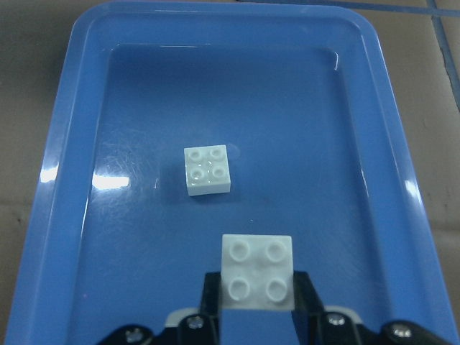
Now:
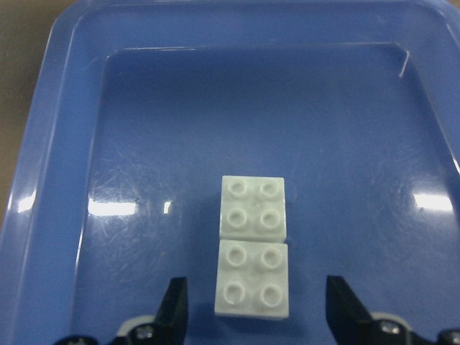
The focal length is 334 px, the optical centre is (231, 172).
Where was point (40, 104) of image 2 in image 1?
[65, 85]
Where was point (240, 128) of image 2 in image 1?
[205, 107]
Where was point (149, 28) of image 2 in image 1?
[142, 29]
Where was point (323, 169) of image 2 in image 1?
[261, 139]
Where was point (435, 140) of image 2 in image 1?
[343, 122]
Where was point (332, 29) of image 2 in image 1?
[280, 35]
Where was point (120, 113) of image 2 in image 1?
[119, 93]
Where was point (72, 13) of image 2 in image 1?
[86, 17]
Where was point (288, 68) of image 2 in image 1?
[245, 64]
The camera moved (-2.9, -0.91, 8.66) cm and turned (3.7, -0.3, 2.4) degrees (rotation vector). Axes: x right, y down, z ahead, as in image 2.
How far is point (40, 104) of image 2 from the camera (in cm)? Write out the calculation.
Same point in image 1: (65, 85)
Lens distortion: small
Without the rotation = (65, 85) rotated by (-3.7, 0.3, -2.4) degrees = (66, 115)
Shift in x = 66 − 40 = 26 px
Pixels from centre = 66 − 231 = -165 px
Depth = (focal length × move right − pixels from centre × move ahead) ÷ shift = (334 × (-2.9) − (-165) × 8.66) ÷ 26 = (-968.6 − (-1428.9)) ÷ 26 = 460.3 ÷ 26 = 17.7 cm
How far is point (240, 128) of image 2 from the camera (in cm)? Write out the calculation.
Same point in image 1: (205, 107)
Lens distortion: small
Without the rotation = (205, 107) rotated by (-3.7, 0.3, -2.4) degrees = (205, 130)
Shift in x = 205 − 240 = -35 px
Pixels from centre = 205 − 231 = -26 px
Depth = (focal length × move right − pixels from centre × move ahead) ÷ shift = (334 × (-2.9) − (-26) × 8.66) ÷ (-35) = (-968.6 − (-225.16)) ÷ (-35) = -743.44 ÷ (-35) = 21.2 cm
